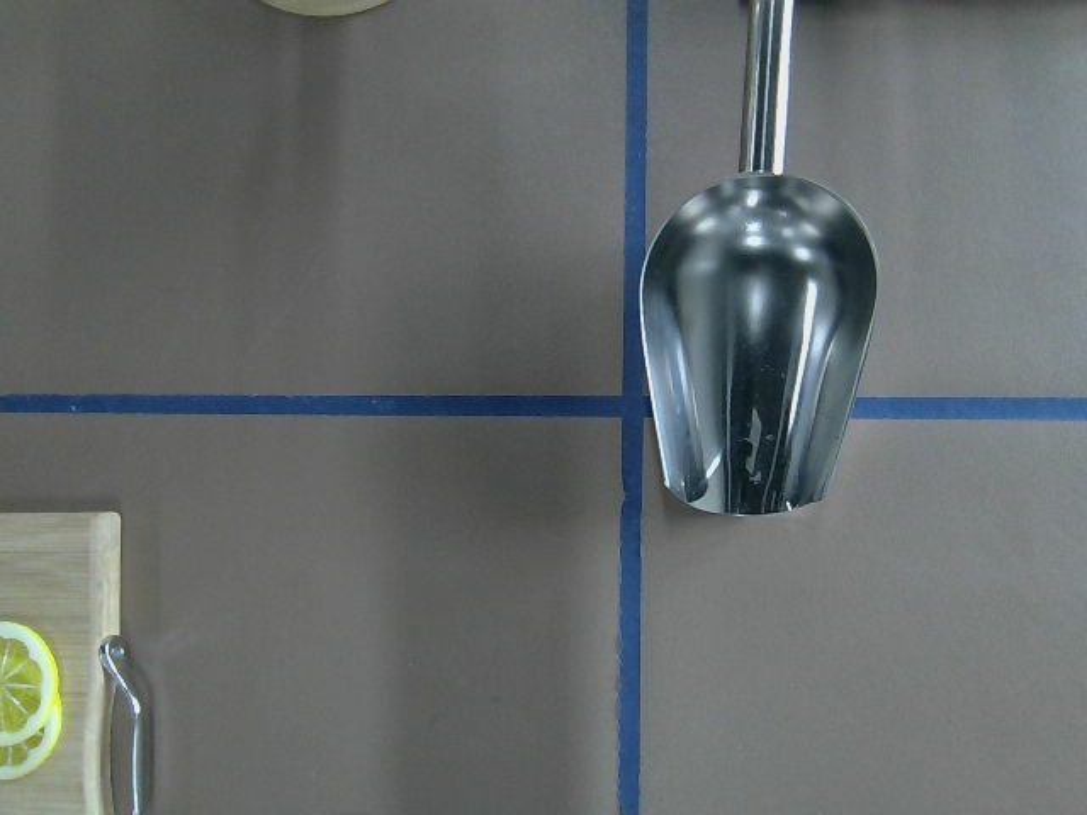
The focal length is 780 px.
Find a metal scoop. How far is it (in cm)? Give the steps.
Position in the image: (760, 270)
Edge pixels: (647, 257), (873, 257)
Apparent span = 873 - 647 = 226 px
Actual span ~ 9.1 cm
Distance = focal length * actual span / apparent span = 780 * 9.1 / 226 = 31.4 cm
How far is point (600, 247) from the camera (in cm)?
38.0
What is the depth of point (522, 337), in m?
0.382
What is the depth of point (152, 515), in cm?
40.0
